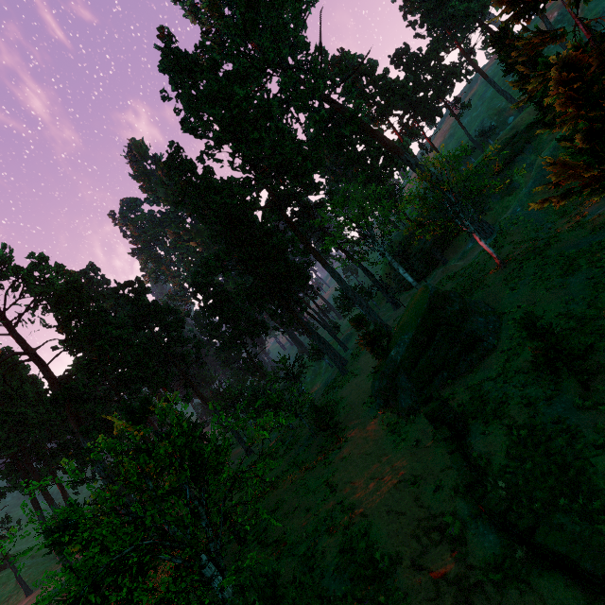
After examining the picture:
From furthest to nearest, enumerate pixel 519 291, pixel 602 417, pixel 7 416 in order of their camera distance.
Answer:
pixel 7 416, pixel 519 291, pixel 602 417

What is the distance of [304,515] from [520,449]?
12.3 m

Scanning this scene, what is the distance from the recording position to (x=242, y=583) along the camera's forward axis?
15.8 metres

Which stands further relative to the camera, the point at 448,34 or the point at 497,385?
the point at 448,34

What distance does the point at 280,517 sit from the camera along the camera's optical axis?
1888cm

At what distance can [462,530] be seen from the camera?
10227 millimetres

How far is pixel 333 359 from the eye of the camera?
35.3m

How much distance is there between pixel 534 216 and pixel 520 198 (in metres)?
5.04

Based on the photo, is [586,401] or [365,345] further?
[365,345]

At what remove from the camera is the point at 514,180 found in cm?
4009

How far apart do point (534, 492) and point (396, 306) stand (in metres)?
34.4

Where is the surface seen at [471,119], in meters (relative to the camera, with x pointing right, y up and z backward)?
(39.19, 42.48, -70.25)

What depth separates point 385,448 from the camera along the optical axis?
59.3 ft

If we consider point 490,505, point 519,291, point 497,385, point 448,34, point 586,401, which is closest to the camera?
point 490,505

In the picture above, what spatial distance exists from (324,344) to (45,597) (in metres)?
32.3

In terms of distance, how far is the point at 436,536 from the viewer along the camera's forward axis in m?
11.3

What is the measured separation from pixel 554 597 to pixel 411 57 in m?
66.4

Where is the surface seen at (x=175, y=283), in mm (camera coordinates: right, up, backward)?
(-29133, 4440, -69312)

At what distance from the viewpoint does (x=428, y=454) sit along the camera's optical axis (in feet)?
50.9

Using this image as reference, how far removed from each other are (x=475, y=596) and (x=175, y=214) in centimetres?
8354

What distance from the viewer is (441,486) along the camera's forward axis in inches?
508

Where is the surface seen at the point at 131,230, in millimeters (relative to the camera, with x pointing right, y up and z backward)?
(-40577, 17198, -71938)
